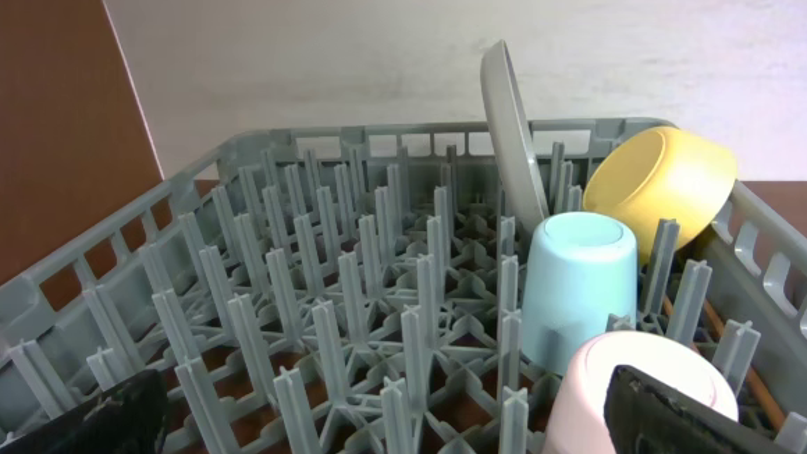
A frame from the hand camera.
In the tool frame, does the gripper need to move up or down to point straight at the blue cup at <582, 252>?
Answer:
down
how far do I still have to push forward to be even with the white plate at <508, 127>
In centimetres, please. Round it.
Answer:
24 centimetres
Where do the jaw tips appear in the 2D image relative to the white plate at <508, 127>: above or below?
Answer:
below
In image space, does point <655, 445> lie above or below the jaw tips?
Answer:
below
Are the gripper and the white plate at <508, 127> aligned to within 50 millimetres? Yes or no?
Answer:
no
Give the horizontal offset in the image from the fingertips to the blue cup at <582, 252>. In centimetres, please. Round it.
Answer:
right 11 centimetres
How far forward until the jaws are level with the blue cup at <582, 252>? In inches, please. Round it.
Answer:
6 inches
